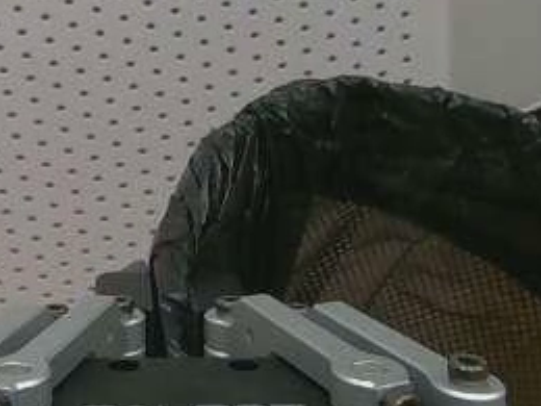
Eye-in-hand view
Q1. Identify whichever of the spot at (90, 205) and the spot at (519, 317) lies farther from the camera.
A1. the spot at (90, 205)

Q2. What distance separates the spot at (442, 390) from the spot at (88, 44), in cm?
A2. 44.2 cm

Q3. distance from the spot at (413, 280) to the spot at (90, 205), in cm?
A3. 33.4 cm

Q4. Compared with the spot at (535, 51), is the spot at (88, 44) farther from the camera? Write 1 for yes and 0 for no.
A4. 0

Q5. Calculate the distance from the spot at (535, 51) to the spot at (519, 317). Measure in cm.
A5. 97.1 cm

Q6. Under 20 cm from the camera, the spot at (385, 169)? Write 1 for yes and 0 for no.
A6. 0

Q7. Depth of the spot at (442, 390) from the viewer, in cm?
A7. 13.3 cm

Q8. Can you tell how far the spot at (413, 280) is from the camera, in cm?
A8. 29.8 cm

